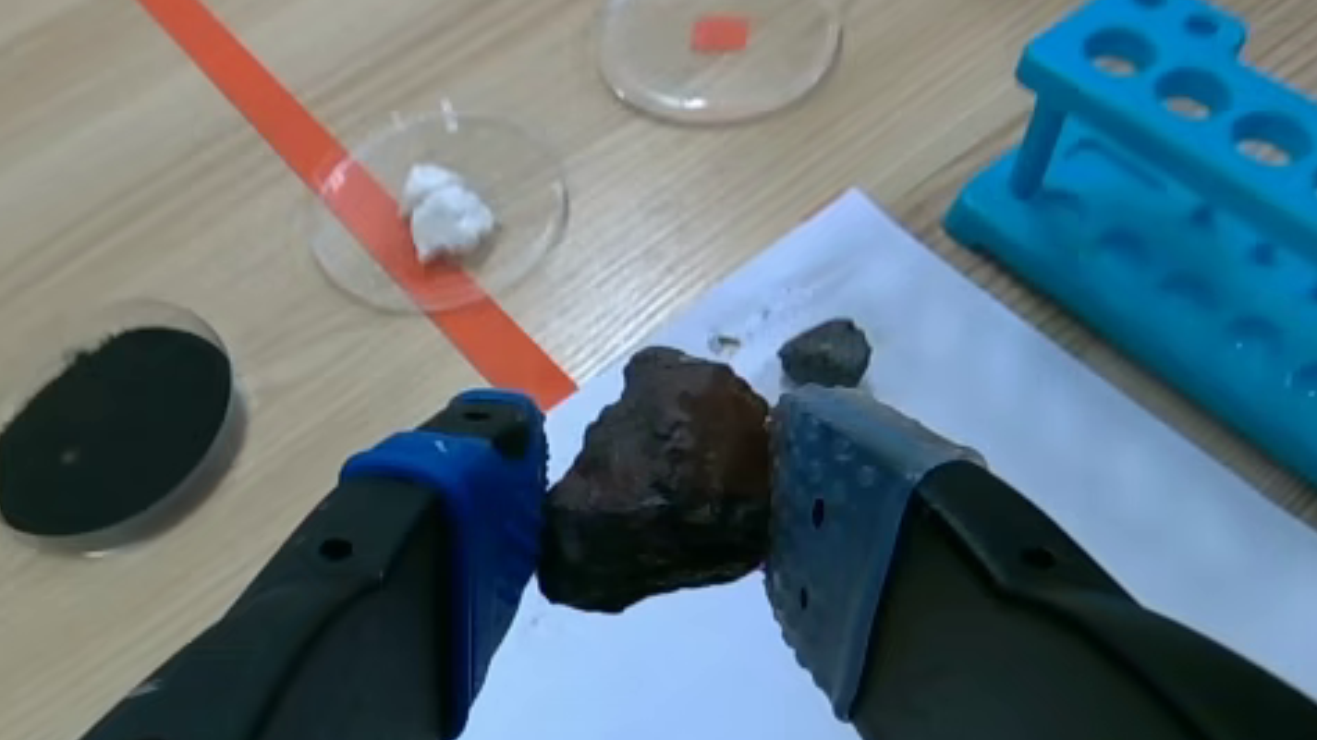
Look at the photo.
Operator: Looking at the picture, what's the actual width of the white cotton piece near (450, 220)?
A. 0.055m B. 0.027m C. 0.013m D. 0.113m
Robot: B
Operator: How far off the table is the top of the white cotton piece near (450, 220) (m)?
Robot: 0.016m
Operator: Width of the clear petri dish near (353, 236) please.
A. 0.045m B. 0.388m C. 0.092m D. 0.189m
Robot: C
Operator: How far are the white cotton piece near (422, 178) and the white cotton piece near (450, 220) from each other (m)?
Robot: 0.023m
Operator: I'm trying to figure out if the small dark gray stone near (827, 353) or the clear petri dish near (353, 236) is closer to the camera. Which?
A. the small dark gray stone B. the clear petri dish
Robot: A
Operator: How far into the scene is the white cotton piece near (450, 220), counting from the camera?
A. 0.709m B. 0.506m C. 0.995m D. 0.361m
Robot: D
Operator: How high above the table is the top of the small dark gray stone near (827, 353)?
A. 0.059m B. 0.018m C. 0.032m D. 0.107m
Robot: B
